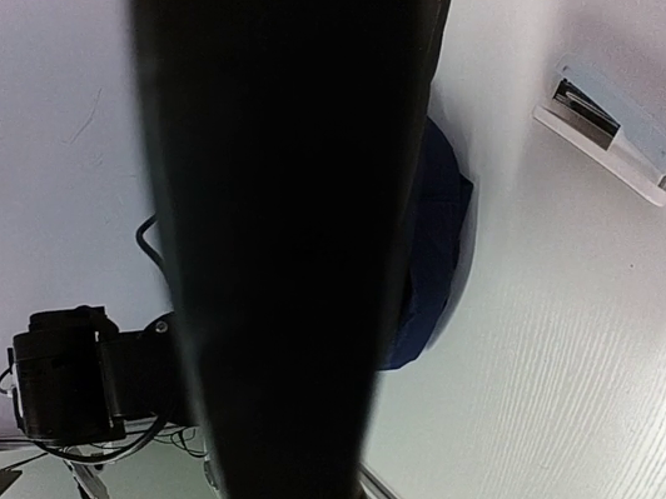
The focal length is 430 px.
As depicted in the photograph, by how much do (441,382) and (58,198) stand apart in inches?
28.22

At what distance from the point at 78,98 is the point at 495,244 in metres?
0.73

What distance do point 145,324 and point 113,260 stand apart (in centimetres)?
16.1

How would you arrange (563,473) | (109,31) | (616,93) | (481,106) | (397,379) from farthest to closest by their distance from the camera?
(109,31), (397,379), (481,106), (563,473), (616,93)

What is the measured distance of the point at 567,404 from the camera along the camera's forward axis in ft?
0.86

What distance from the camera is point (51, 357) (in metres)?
0.21

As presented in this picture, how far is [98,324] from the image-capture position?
0.775 ft

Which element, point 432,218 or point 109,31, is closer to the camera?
point 432,218

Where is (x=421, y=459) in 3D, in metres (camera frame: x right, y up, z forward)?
(0.090, -0.209, 0.390)

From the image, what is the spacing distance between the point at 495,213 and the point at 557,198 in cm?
5.7

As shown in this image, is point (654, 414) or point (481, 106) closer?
point (654, 414)

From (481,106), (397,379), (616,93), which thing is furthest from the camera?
(397,379)

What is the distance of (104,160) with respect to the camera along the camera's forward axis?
716mm

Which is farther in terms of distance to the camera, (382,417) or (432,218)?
(382,417)

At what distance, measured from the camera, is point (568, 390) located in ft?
0.86

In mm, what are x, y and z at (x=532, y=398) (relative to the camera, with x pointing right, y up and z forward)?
(151, -111, 288)

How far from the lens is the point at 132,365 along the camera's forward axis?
179 mm

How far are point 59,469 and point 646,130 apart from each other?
1313 millimetres

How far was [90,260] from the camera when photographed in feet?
2.46

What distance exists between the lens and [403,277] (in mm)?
321

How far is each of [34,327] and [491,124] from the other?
1.145ft

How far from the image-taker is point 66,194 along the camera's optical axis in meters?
0.69

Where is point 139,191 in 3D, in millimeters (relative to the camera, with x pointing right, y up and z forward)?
(-372, 111, 770)
